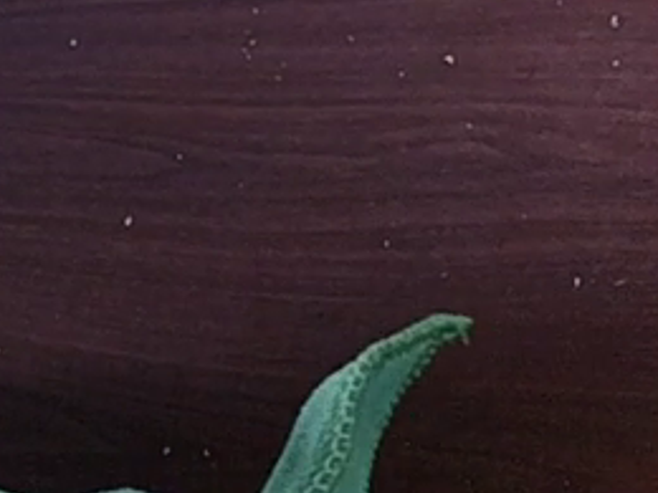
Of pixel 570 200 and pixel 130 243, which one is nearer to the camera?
pixel 570 200

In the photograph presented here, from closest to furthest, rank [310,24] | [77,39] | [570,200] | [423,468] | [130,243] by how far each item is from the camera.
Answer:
[423,468] < [570,200] < [130,243] < [310,24] < [77,39]

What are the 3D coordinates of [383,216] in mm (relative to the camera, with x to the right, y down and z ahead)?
(31, -17, 486)

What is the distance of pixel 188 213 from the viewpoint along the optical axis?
51.0 cm

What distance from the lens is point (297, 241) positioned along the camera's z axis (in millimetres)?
487

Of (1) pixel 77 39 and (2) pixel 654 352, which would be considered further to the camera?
(1) pixel 77 39

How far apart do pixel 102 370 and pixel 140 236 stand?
3.47 inches

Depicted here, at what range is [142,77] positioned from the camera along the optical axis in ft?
1.888

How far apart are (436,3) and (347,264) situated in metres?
0.202

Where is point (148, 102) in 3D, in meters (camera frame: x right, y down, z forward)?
(-0.121, -0.097, 0.562)

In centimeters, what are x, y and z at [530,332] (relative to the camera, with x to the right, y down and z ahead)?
(10.4, 4.5, 43.5)

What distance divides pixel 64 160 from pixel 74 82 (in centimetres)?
7.1

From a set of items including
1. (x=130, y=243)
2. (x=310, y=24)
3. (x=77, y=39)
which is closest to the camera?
(x=130, y=243)

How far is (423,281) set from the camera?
18.13 inches

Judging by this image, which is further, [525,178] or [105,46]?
[105,46]

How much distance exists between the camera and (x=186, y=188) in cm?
52.1

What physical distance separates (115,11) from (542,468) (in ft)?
1.461

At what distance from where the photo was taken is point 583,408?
0.409m

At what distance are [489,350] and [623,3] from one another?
255 mm

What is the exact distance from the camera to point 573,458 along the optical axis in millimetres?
397

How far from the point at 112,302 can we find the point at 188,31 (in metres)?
0.214

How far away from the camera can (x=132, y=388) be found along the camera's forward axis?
0.458 meters

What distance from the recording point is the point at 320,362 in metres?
0.447
